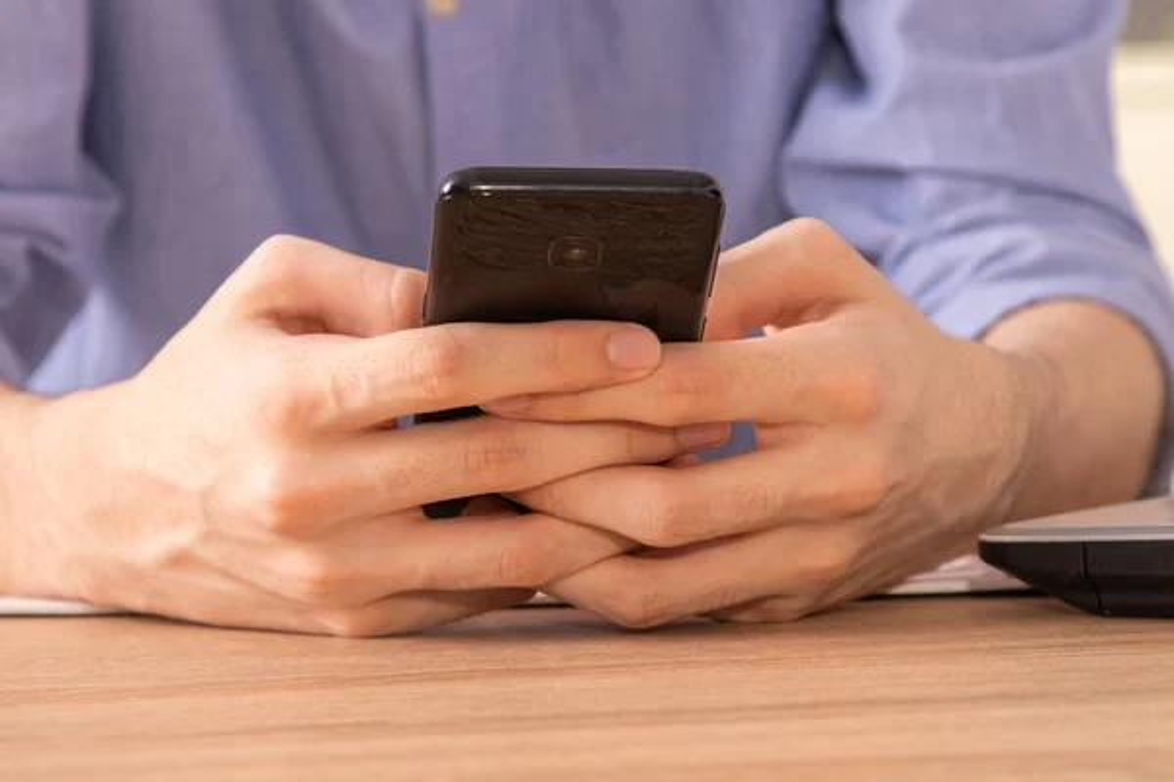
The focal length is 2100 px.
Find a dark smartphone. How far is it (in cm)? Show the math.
Position in the image: (572, 251)
Edges: (431, 278), (721, 227)
Apparent span = sqrt((721 - 431)^2 + (278 - 227)^2) = 294 px
Real span: about 7.2 cm
Distance = focal length * real span / apparent span = 2100 * 7.2 / 294 = 51.4 cm
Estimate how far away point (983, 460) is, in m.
0.627
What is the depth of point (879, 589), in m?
0.628
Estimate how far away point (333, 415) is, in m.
0.542
